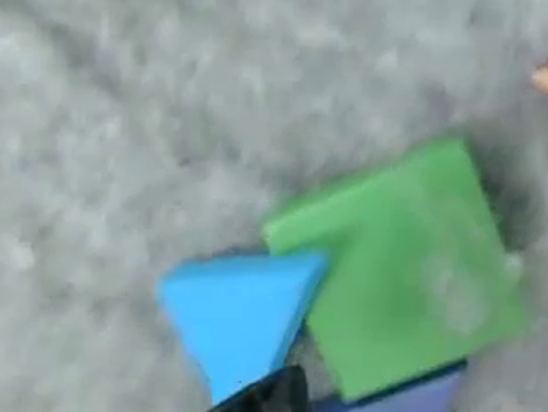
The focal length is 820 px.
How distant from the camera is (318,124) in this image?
13.7cm

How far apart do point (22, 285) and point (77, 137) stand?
0.102 feet

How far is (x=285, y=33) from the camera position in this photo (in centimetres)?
13.2

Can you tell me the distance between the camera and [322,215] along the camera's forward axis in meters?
0.135

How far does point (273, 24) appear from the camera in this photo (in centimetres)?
13.2

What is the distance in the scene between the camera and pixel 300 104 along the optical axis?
13.6cm

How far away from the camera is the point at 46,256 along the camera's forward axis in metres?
0.150

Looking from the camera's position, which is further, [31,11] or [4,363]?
[4,363]

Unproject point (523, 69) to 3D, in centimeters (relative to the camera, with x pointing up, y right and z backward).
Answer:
(2.2, 4.0, -13.0)

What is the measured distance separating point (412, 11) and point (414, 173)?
0.025 metres

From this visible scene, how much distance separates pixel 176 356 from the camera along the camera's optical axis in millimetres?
156

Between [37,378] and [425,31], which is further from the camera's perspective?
[37,378]

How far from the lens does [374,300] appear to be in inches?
5.46

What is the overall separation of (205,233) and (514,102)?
0.187ft

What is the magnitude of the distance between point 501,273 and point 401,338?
0.067 ft

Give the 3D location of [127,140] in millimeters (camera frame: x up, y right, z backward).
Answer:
(11, -24, -141)

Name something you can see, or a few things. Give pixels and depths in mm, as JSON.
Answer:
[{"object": "light blue triangle", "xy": [240, 311], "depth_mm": 137}, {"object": "green square", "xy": [412, 265], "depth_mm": 136}]
